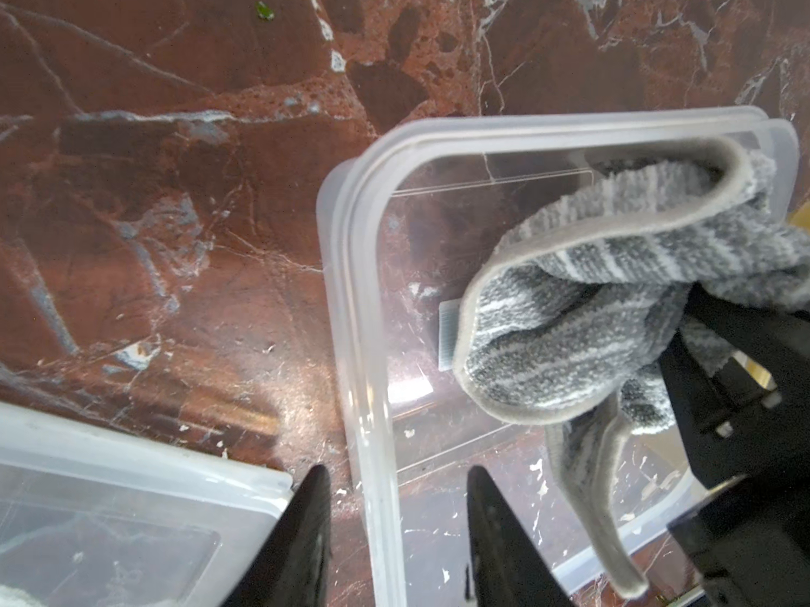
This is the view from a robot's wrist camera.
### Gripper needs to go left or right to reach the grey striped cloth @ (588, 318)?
Right

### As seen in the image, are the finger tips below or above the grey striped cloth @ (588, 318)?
Below

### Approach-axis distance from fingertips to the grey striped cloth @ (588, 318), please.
5.0 cm

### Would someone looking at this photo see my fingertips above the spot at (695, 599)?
Yes

